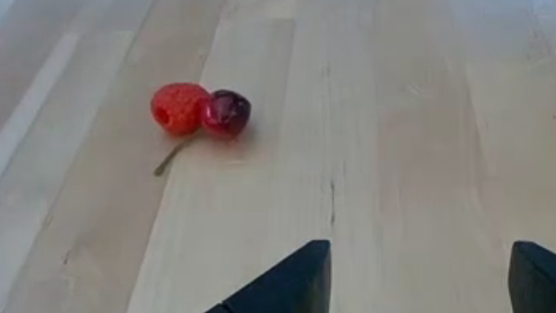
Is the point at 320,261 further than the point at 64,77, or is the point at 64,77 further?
the point at 64,77

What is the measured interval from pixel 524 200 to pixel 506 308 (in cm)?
5.0

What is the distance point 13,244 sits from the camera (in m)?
0.232

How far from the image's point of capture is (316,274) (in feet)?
0.291

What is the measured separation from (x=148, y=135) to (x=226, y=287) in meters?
0.097

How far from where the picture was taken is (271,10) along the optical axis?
325mm

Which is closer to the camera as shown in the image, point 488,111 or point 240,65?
point 488,111

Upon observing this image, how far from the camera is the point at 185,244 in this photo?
217 mm

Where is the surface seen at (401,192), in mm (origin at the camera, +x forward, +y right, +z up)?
(214, 52, -15)

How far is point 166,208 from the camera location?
0.231m

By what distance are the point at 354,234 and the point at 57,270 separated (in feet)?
0.379

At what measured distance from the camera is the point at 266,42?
0.993ft

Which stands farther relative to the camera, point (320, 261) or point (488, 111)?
point (488, 111)

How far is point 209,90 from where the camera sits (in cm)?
28.1

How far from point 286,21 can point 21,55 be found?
0.150 metres

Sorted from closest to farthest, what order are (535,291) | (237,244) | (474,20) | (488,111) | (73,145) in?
(535,291)
(237,244)
(488,111)
(73,145)
(474,20)

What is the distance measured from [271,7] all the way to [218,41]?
43mm

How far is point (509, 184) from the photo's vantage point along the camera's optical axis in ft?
0.679

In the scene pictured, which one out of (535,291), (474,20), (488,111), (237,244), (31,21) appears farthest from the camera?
(31,21)

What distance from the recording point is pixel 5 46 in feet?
1.110

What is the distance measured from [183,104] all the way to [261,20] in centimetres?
9.4

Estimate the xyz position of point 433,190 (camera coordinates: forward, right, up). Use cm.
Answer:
(21.2, 6.5, -1.4)

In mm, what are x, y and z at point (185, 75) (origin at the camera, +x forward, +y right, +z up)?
(292, -47, 43)
